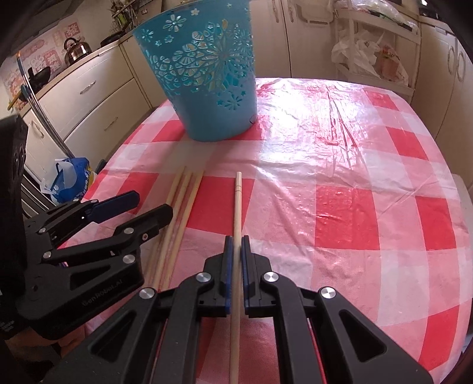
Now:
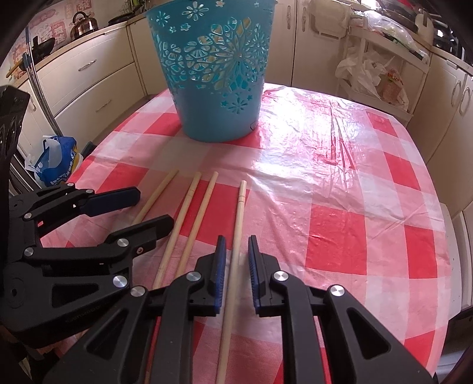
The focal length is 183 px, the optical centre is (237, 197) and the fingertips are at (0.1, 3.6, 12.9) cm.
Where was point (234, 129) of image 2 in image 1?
[234, 125]
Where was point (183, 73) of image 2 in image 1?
[176, 80]
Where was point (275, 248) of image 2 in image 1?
[282, 231]
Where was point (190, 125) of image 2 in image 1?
[192, 128]
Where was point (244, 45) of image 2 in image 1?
[227, 45]
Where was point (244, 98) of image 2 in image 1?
[238, 95]
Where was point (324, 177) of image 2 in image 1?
[326, 158]
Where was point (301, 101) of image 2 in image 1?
[297, 90]
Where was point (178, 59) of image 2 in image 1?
[169, 69]
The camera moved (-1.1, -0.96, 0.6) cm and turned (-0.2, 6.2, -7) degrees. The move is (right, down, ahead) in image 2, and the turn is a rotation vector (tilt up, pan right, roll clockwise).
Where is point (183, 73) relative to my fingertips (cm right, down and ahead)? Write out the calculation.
In image 1: (176, 80)
Lens distortion: too large to triangulate
Depth ≈ 12.6 cm
Right of the camera ≈ -4.7 cm
Down from the camera ≈ -10.8 cm
From the fingertips = (right, down, depth) - fingertips = (-4.7, -10.8, 12.6) - (0.1, 3.6, 12.9) = (-4.8, -14.4, -0.3) cm
Would closing now pinch that exact spot? no
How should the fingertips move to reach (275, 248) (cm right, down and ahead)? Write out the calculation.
In image 1: (282, 231)
Lens distortion: small
With the camera's turn undone = (282, 231) rotated by (0.2, -6.2, 7) degrees = (257, 234)
Disparity in x = 257 - 275 = -18 px
Pixels from centre = 257 - 237 = 20 px
Depth = (focal length * move right - pixels from centre * move ahead) / disparity = (183 * (-1.1) - 20 * 0.6) / (-18) = (-201.3 - 12) / (-18) = -213.3 / (-18) = 11.9 cm
Right of the camera = (x - centre x) * depth / focal length = (275 - 237) * 11.9 / 183 = 2.5 cm
Down from the camera = (y - centre y) * depth / focal length = (248 - 197) * 11.9 / 183 = 3.3 cm
From the fingertips = (right, down, depth) - fingertips = (2.5, 3.3, 11.9) - (0.1, 3.6, 12.9) = (2.4, -0.3, -1.0) cm
Would closing now pinch that exact spot? maybe
